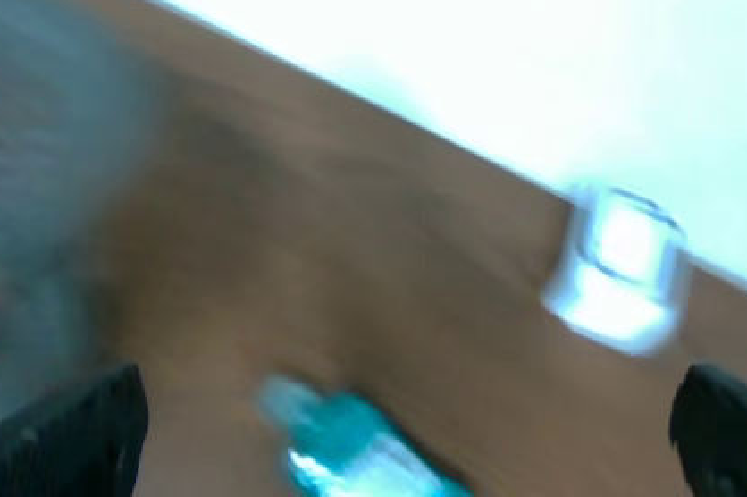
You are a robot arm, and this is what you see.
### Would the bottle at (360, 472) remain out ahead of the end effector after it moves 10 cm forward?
yes

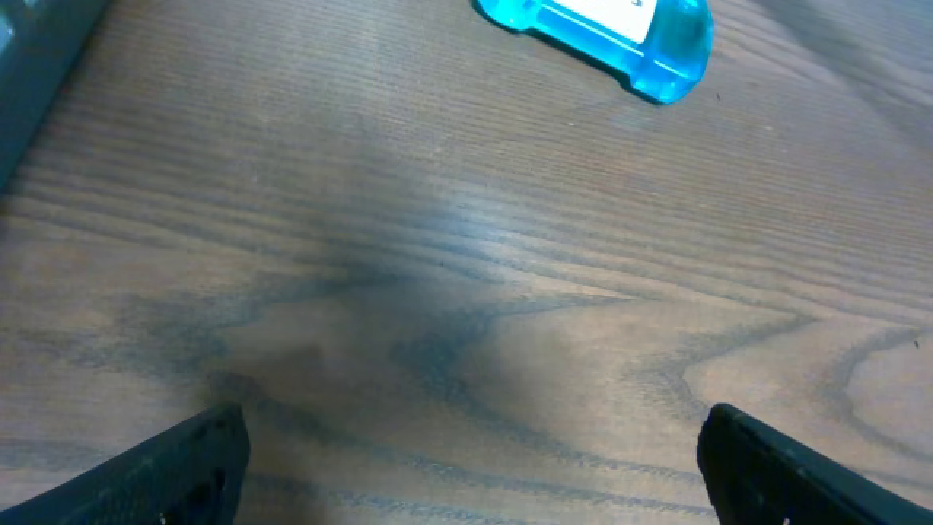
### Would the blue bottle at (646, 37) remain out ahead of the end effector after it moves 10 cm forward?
yes

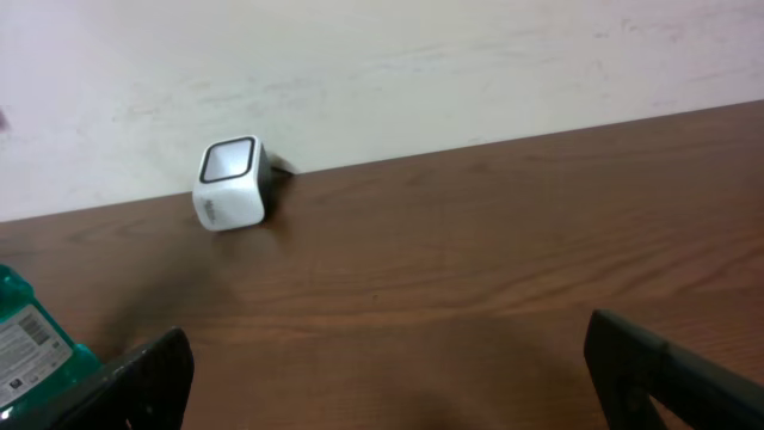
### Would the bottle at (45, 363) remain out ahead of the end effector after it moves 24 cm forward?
no

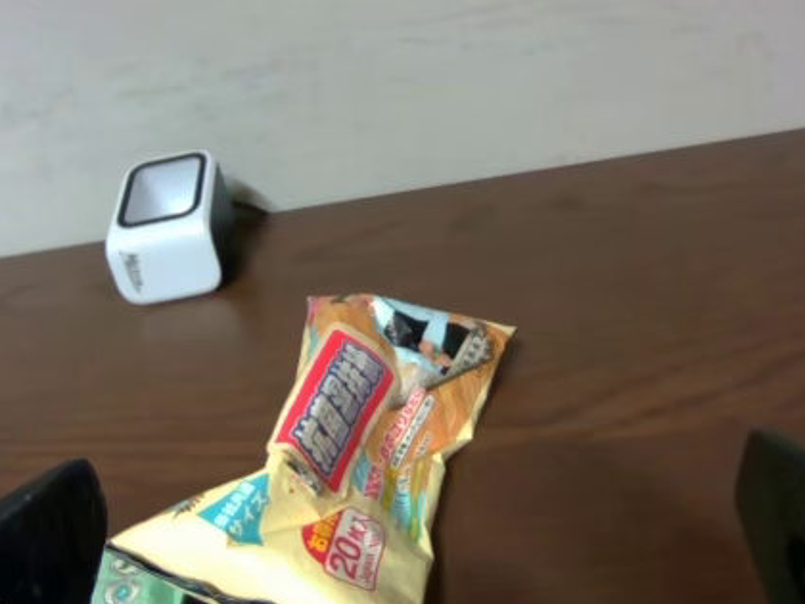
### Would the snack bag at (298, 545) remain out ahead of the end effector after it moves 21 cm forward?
no

